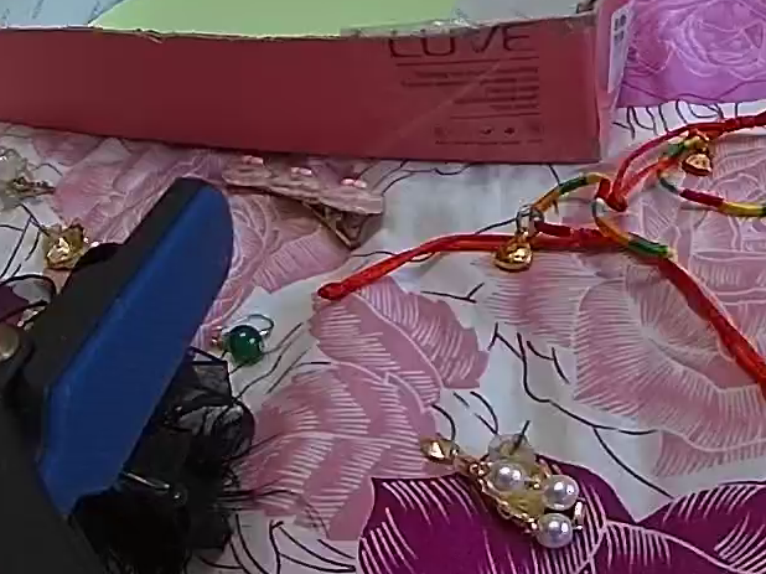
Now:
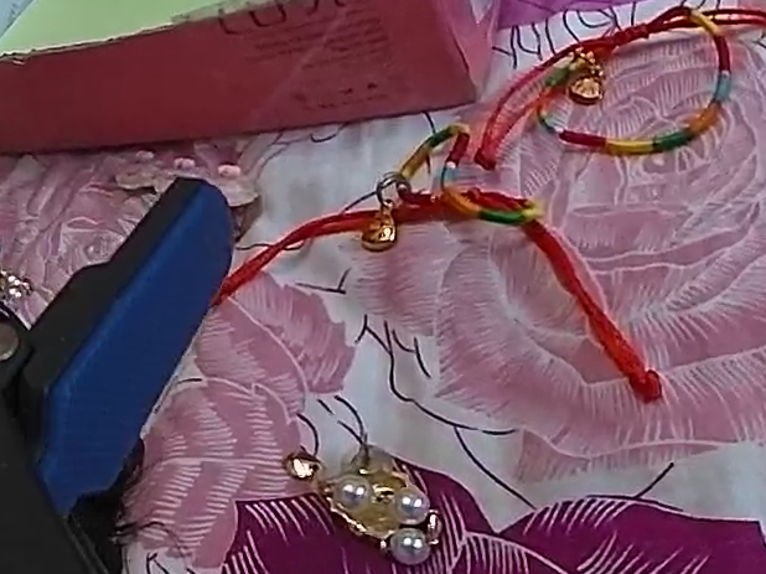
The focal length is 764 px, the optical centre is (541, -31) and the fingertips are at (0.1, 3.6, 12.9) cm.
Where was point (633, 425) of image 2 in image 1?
[764, 423]
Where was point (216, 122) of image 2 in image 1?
[343, 140]
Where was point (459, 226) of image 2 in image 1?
[592, 259]
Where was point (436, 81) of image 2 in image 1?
[568, 137]
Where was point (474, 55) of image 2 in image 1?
[603, 121]
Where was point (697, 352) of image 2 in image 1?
out of view
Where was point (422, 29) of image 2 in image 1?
[570, 87]
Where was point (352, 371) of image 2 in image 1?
[487, 372]
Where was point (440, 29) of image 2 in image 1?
[586, 90]
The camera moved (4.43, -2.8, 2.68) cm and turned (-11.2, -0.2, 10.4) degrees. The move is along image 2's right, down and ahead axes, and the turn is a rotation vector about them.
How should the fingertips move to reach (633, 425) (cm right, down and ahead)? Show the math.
In image 1: (764, 423)
Lens distortion: significant, but it mostly cancels in the depth
Corrected for the turn = (764, 423) rotated by (11.2, 0.2, -10.4) degrees = (807, 199)
Shift in y = 199 - 425 = -226 px
Pixels from centre = 199 - (-31) = 230 px
Depth = (focal length × move down - pixels from centre × move ahead) / shift = (764 × (-2.8) - 230 × 2.68) / (-226) = (-2139.2 - 616.4) / (-226) = -2755.6 / (-226) = 12.2 cm
Right of the camera ≈ 1.7 cm
Down from the camera ≈ 8.4 cm
From the fingertips = (right, down, depth) - fingertips = (1.7, 8.4, 12.2) - (0.1, 3.6, 12.9) = (1.6, 4.8, -0.7) cm
Is that point where the fingertips would close? no
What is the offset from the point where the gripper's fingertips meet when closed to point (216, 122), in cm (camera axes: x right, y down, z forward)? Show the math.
In image 1: (343, 140)
Lens distortion: too large to triangulate
Estimated depth ≈ 21.8 cm
Right of the camera ≈ -10.1 cm
Down from the camera ≈ 4.7 cm
From the fingertips = (right, down, depth) - fingertips = (-10.1, 4.7, 21.8) - (0.1, 3.6, 12.9) = (-10.2, 1.1, 8.9) cm
Is that point where the fingertips would close? no
